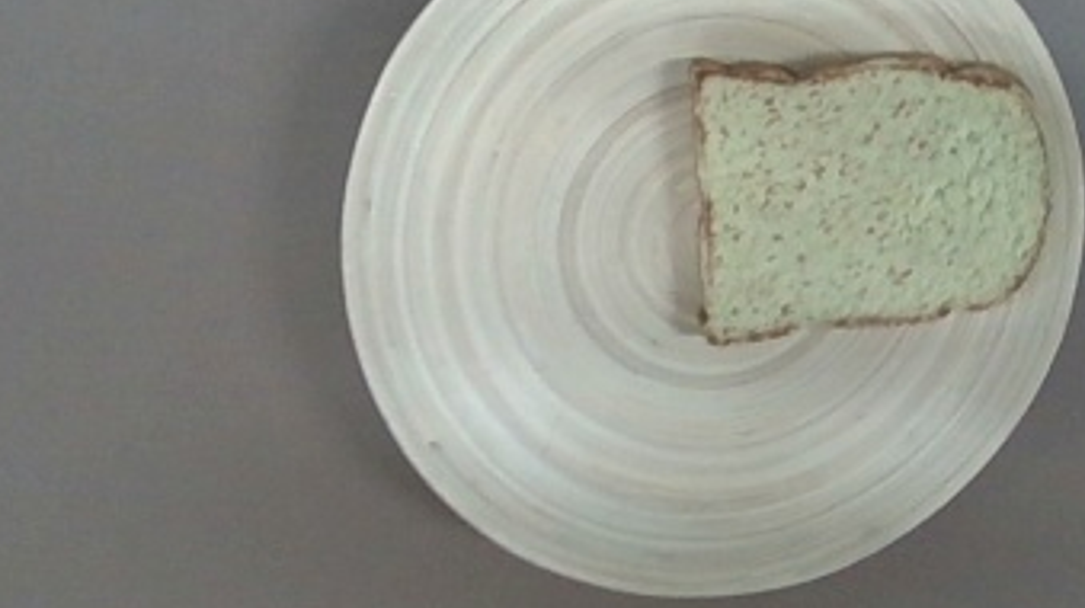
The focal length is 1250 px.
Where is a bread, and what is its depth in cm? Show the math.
Position in the image: (875, 190)
Endpoints: (703, 203), (1048, 187)
Size in pixels = √((1048 - 703)² + (203 - 187)²) = 345 px
Real size ≈ 13.9 cm
Depth = focal length × real size / size in pixels = 1250 × 13.9 / 345 = 50.4 cm
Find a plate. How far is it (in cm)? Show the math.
Position in the image: (545, 376)
Endpoints: (344, 228), (1083, 228)
Size in pixels = 1083 - 344 = 739 px
Real size ≈ 29.8 cm
Depth = focal length × real size / size in pixels = 1250 × 29.8 / 739 = 50.4 cm
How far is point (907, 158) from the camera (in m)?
0.50
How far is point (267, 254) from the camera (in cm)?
50.5
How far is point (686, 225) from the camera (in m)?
0.52
